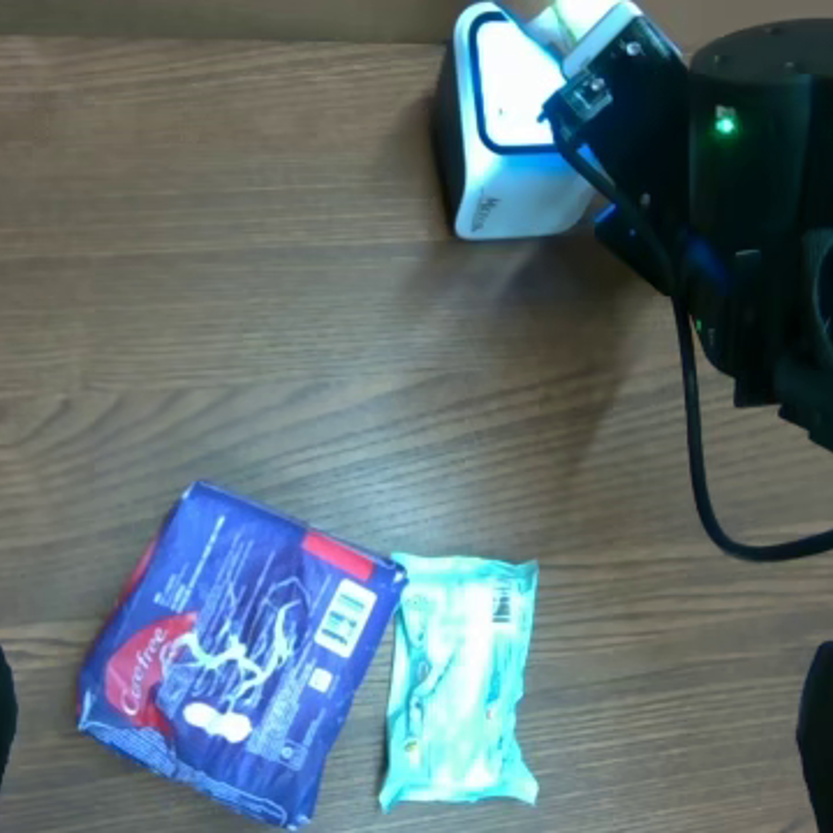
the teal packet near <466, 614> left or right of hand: right
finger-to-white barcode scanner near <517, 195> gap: 412 mm
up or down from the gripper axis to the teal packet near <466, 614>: down
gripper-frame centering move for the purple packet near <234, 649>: left 73 mm, down 172 mm
